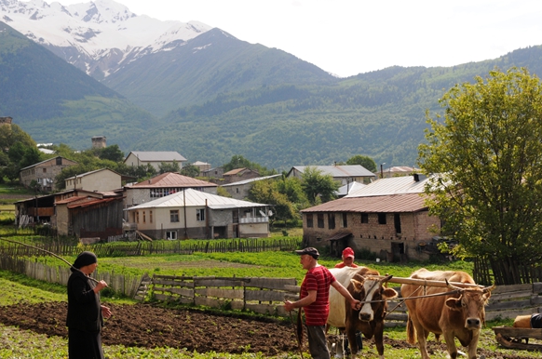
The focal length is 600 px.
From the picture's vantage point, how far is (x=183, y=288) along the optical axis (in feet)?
76.3

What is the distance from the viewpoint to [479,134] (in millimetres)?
22838

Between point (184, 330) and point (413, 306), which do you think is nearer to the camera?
point (413, 306)

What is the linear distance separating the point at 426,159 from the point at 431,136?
0.99 meters

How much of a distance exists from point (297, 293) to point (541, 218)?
9.90 m

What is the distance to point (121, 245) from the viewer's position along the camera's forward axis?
51464 millimetres

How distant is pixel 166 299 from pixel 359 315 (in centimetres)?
1502

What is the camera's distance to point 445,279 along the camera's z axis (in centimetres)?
1013

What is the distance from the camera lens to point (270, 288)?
786 inches

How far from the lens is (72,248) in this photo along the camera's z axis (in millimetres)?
46129

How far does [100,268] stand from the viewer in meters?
32.9

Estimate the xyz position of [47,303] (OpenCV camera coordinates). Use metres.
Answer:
(-8.23, 4.57, 22.77)

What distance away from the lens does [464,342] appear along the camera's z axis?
1026 centimetres

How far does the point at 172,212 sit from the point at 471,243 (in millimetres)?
44707

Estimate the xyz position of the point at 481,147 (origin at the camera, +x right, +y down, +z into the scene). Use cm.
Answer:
(801, -122, 2263)

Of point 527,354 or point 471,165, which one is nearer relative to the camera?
point 527,354

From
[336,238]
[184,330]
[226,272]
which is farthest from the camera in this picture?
[336,238]

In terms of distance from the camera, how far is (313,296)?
9324 millimetres

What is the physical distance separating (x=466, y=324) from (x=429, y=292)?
5.51 feet

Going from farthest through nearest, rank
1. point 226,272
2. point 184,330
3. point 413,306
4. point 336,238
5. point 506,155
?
point 336,238 → point 226,272 → point 506,155 → point 184,330 → point 413,306

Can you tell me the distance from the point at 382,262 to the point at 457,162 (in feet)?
67.4

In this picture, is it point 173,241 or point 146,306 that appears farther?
point 173,241

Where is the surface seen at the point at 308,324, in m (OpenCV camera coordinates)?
(0.60, 2.28, 9.54)
